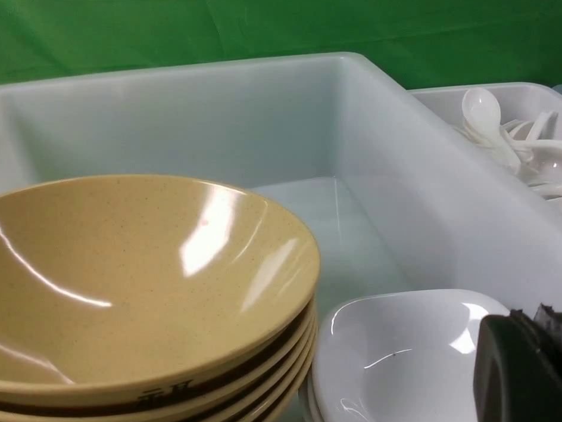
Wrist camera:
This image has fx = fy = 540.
(1) For point 410,188 and point 200,177, whose distance to the camera is larger?
1) point 200,177 2) point 410,188
Solution: 1
(2) What's the range from the camera to point 458,340?
1) 32 cm 2) 69 cm
Solution: 1
(3) I need to know which is nearer the camera, point 380,277 or point 555,56.
1) point 555,56 2) point 380,277
Solution: 2
(4) Depth reading at point 400,39?
1) 106 cm 2) 38 cm 3) 23 cm 4) 64 cm
Solution: 4
(5) What distance separates point 395,248 from the camera?
1) 73 cm 2) 37 cm 3) 52 cm 4) 26 cm
Solution: 3
